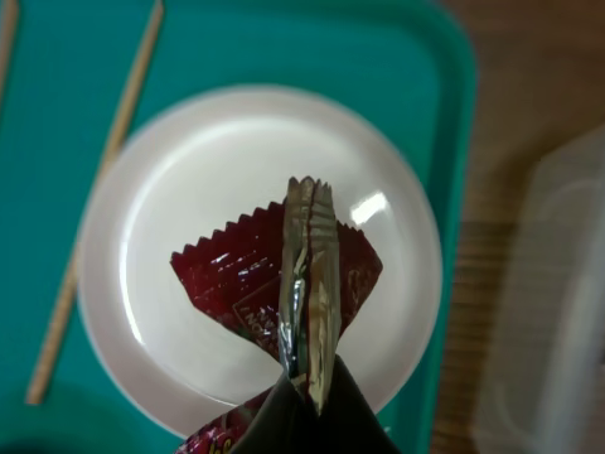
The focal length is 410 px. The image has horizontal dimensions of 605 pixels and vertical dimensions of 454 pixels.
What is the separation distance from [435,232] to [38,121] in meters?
0.236

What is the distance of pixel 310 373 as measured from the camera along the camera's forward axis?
0.079m

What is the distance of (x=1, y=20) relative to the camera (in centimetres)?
24.5

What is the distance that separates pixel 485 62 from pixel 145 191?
0.667ft

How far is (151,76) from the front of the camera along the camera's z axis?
23.9 cm

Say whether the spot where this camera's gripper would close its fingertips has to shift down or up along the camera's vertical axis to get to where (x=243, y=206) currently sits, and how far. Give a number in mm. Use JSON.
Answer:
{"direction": "up", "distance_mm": 46}

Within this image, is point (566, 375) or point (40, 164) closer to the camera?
point (566, 375)

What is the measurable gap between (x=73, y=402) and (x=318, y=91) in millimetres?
229

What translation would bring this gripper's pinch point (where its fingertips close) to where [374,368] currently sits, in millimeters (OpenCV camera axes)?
(35, 39, 115)

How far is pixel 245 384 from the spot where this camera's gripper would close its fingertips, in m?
0.145

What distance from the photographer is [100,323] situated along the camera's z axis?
22.0cm

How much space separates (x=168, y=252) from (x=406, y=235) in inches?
5.13

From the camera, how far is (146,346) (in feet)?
0.748

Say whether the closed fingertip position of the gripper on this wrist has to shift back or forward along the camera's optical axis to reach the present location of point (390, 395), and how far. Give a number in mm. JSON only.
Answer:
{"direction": "forward", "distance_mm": 113}

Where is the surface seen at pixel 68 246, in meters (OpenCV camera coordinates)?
(-0.137, 0.011, 0.243)

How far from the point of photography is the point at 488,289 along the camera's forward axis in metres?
0.222

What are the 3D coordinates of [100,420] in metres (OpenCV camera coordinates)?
(-0.117, 0.113, 0.240)

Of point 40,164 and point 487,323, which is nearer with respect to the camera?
point 487,323

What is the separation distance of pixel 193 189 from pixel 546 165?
19.6 cm

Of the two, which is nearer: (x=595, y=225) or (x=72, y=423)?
(x=595, y=225)

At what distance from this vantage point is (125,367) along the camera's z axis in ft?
0.724

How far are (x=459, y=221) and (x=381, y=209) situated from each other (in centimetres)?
4.5

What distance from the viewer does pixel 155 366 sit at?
0.744ft

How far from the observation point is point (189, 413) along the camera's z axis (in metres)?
0.220

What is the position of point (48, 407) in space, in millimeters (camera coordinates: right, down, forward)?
(-149, 106, 243)
